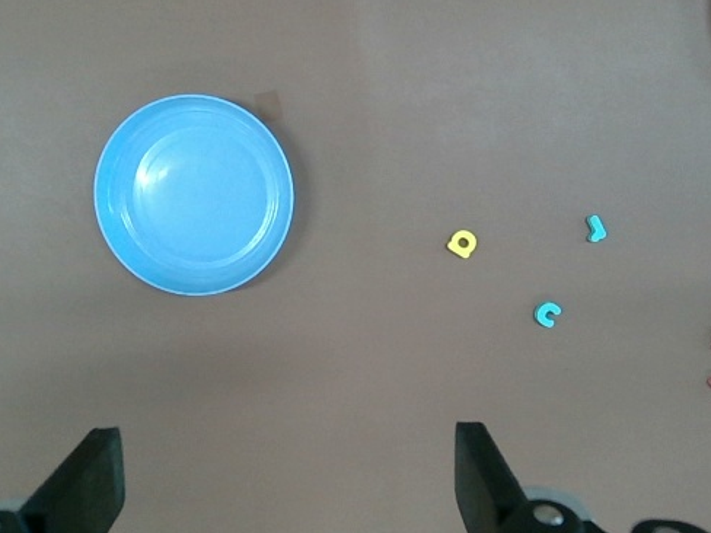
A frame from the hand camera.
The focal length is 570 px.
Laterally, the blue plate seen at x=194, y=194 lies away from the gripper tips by 126 millimeters to the left.
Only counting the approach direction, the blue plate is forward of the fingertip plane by 417 millimeters.
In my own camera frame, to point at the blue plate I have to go up.
